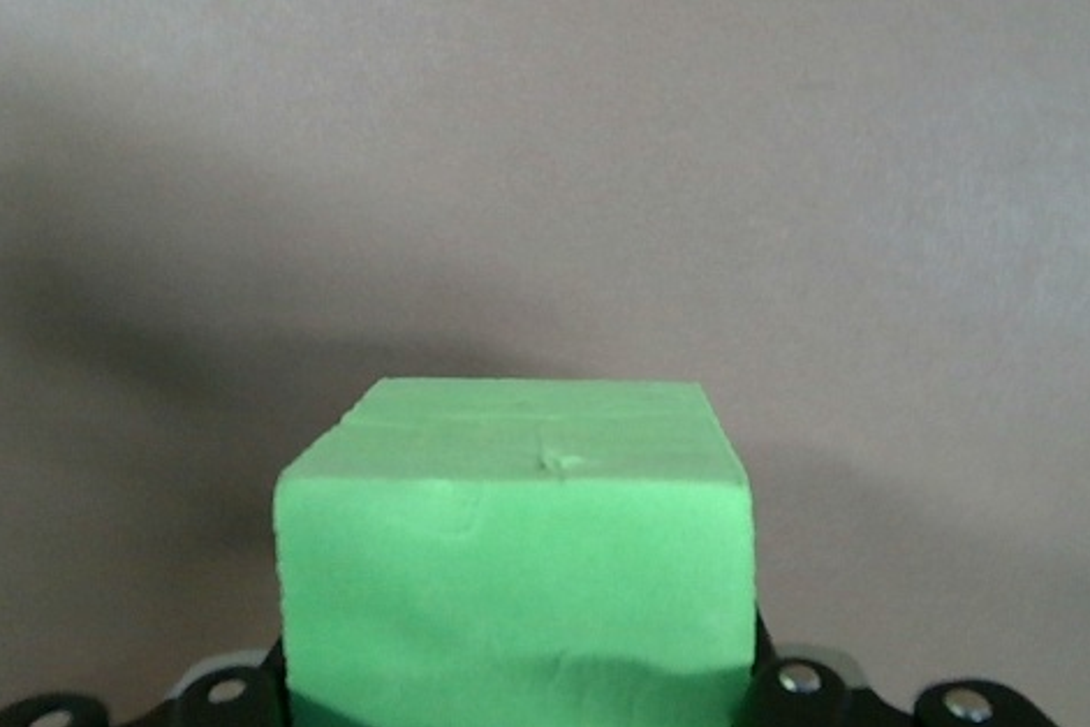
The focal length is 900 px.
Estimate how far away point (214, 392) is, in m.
0.26
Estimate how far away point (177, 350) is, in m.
0.26
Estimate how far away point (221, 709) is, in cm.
10.7
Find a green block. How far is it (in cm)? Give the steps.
Location: (514, 559)
Opposite edges: (283, 596), (753, 596)
Size in pixels = 753 − 283 = 470 px
Real size ≈ 5.7 cm
Depth = focal length × real size / size in pixels = 900 × 5.7 / 470 = 10.9 cm
